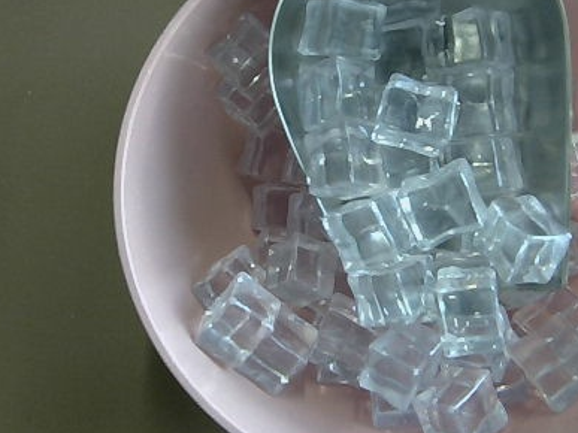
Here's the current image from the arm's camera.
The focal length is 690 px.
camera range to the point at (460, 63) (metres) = 0.240
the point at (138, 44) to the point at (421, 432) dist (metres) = 0.220
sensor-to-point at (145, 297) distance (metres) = 0.228
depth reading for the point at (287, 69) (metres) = 0.241
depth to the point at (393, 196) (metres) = 0.236
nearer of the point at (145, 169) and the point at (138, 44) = point at (145, 169)
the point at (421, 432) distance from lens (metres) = 0.254
